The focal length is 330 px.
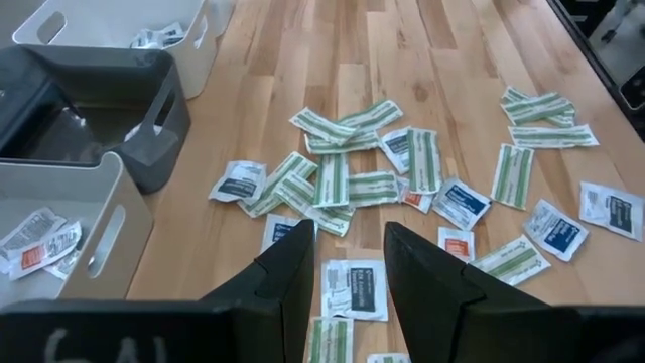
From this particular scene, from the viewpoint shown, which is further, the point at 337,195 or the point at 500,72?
the point at 500,72

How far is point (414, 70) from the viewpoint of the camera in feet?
1.49

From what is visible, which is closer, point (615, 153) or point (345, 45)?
point (615, 153)

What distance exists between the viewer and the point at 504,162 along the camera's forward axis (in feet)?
1.19

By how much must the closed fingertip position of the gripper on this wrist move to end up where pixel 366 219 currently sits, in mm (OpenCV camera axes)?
(31, 16, 212)

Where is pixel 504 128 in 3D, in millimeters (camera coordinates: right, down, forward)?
(217, -67, 391)

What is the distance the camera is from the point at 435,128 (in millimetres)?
391

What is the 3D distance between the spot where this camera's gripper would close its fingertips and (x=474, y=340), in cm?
5.6

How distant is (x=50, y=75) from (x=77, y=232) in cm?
20.5

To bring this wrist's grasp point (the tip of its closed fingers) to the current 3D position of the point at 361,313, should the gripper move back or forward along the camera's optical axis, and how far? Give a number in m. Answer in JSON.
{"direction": "forward", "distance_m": 0.161}

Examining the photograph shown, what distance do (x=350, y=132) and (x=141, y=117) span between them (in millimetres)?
255

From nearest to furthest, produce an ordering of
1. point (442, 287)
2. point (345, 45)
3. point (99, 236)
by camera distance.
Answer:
point (442, 287), point (99, 236), point (345, 45)

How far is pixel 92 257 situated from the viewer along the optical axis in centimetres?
23.4

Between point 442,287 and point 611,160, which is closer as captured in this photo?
point 442,287

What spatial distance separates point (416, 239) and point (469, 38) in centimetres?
50.9

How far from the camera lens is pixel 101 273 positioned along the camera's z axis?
0.24m

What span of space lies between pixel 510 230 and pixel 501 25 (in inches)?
14.75

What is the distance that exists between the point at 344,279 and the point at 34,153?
374 mm

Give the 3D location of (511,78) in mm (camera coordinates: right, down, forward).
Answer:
(257, -145, 445)

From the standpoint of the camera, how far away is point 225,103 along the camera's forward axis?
415mm

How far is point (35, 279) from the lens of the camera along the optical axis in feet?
0.93

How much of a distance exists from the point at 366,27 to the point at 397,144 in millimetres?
245

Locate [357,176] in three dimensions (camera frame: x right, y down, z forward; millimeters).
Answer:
(35, -7, 347)

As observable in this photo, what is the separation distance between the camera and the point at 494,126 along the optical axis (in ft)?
1.29

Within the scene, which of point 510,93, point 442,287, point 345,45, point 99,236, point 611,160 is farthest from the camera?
point 345,45

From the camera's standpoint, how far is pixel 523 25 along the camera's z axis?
51.7 centimetres

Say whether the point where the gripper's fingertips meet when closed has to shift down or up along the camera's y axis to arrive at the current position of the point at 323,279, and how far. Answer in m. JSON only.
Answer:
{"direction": "down", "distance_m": 0.065}
